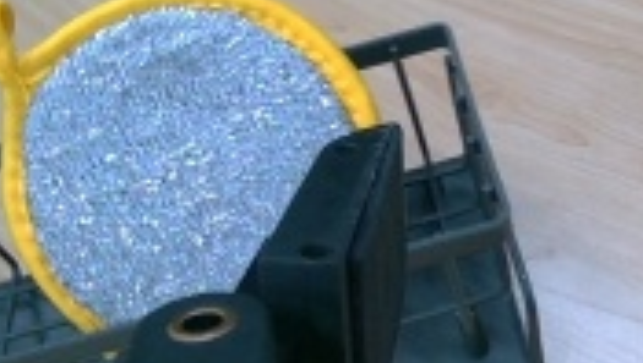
### Please report the distance between the lens and the surface at [27, 75].
0.258 m

### Estimate, in the real 3D scene, the distance from the surface at [564, 295] to the surface at [137, 177].
0.160 m

### The surface at [56, 108] — depth?
0.257 m

### How much distance separates the camera from the surface at [604, 49]?
0.379 m

### What's the depth to the surface at [134, 23]?
0.252 m

### The surface at [564, 295] or the surface at [148, 97], which one's closer?
the surface at [148, 97]

### At what distance from the camera does the surface at [137, 177] appear?
0.254 m

